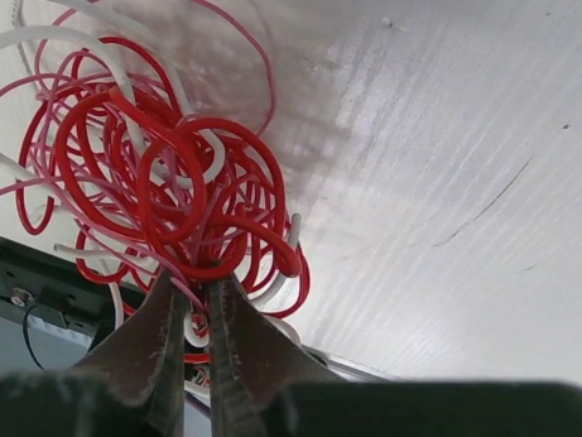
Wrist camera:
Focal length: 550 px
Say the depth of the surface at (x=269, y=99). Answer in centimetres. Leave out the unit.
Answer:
16.3
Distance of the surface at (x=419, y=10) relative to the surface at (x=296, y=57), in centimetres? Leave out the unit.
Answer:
3.4
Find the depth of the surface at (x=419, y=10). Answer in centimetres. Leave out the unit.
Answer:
13.3
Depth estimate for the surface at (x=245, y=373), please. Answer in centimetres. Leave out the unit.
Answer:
7.5
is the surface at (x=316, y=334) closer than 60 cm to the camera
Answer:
yes
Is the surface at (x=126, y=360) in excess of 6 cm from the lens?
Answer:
yes
